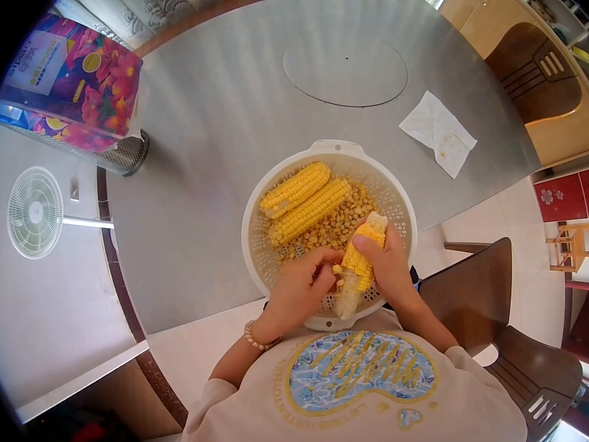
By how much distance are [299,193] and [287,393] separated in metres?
0.249

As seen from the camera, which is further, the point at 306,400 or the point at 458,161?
the point at 458,161

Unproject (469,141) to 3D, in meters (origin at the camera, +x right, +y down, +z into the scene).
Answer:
(0.387, -0.190, 0.377)

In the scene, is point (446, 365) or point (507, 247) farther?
point (507, 247)

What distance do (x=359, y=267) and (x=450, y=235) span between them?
96.9 cm

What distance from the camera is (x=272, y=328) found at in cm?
25.1

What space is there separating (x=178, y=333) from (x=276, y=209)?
116.3 cm

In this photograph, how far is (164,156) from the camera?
0.450 metres

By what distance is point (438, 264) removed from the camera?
3.102 feet

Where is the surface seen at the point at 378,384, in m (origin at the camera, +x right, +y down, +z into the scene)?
(0.074, 0.150, 0.158)

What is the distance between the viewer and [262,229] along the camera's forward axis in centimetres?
36.4

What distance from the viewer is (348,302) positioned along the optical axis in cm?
26.5

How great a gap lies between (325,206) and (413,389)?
26.7 centimetres

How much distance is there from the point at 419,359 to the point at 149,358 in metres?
1.591

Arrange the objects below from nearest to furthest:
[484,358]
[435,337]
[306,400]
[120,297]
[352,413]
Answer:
[352,413]
[306,400]
[435,337]
[484,358]
[120,297]

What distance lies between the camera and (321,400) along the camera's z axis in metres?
0.155

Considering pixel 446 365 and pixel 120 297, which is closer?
pixel 446 365

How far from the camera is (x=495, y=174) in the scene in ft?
4.061

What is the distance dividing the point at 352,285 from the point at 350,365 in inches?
3.99

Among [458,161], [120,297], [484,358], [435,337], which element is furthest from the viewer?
[120,297]

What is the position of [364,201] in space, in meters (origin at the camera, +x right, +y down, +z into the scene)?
(0.118, -0.034, 0.372)

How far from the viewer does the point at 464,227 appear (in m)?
0.920

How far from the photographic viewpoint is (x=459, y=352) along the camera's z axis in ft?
0.691
